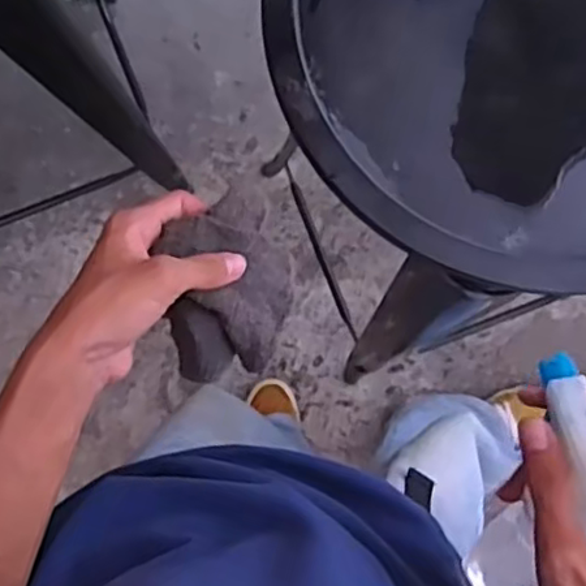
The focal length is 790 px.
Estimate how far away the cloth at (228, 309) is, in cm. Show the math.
Edges: (222, 197), (221, 375)
Actual span ≈ 10.6 cm
Span in pixels = √((222 - 221)² + (375 - 197)²) = 178 px
Distance from the camera = focal length × actual span / span in pixels = 790 × 10.6 / 178 = 47.0 cm
